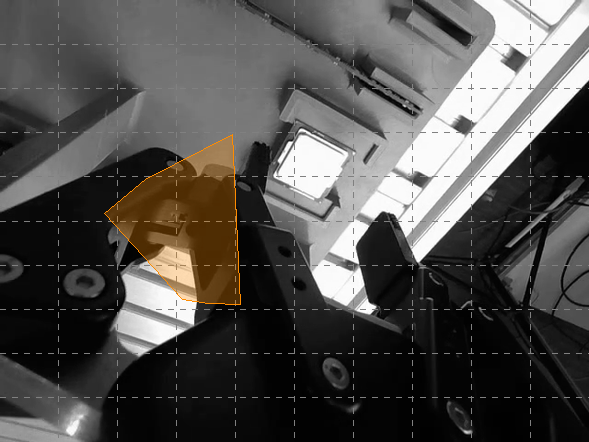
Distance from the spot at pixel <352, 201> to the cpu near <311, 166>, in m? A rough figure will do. 0.04
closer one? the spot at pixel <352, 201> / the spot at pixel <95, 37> spot at pixel <95, 37>
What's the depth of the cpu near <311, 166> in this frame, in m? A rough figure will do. 0.20
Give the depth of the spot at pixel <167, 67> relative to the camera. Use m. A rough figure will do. 0.19
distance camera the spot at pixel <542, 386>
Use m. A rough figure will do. 0.09
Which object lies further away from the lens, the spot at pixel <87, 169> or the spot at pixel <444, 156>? spot at pixel <444, 156>
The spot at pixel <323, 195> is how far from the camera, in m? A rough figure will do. 0.21
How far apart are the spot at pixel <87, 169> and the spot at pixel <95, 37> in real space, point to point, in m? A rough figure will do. 0.07
